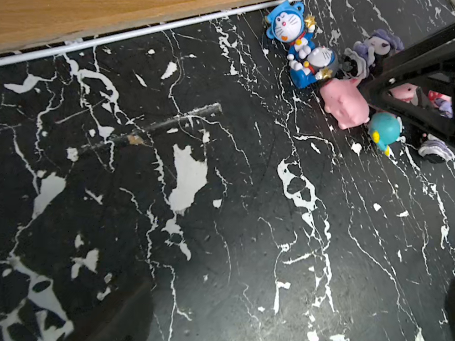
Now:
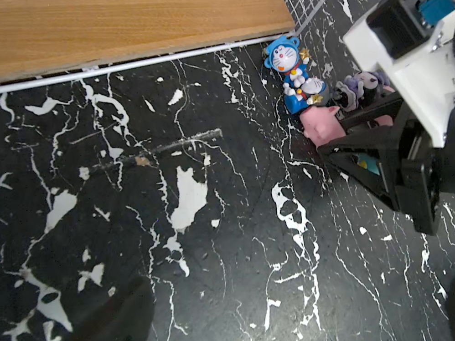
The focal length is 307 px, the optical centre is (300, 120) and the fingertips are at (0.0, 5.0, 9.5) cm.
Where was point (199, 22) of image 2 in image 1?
out of view
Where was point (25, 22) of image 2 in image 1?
out of view
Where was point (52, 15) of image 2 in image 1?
out of view
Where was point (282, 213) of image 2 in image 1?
[289, 191]
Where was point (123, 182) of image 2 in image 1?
[115, 163]
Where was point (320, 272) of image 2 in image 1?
[332, 251]
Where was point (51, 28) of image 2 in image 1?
out of view
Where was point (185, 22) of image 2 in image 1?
out of view
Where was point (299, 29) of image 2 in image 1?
out of view
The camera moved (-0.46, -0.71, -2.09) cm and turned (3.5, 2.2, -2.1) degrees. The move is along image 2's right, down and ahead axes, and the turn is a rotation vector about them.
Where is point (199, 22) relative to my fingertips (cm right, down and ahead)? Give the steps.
In image 1: out of view, so can't triangulate
Depth by eye ≈ 26.0 cm
Right of the camera ≈ -8.6 cm
Down from the camera ≈ -7.7 cm
From the fingertips = (right, down, depth) − fingertips = (-8.6, -7.7, 26.0) − (0.0, 5.0, 9.5) = (-8.6, -12.7, 16.5) cm
Between the fingers? no
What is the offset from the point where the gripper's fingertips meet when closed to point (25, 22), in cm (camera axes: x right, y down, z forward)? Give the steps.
In image 1: out of view, so can't triangulate
Depth by eye ≈ 19.5 cm
Right of the camera ≈ -17.5 cm
Down from the camera ≈ -5.8 cm
From the fingertips = (right, down, depth) − fingertips = (-17.5, -5.8, 19.5) − (0.0, 5.0, 9.5) = (-17.5, -10.8, 10.0) cm
Between the fingers? no
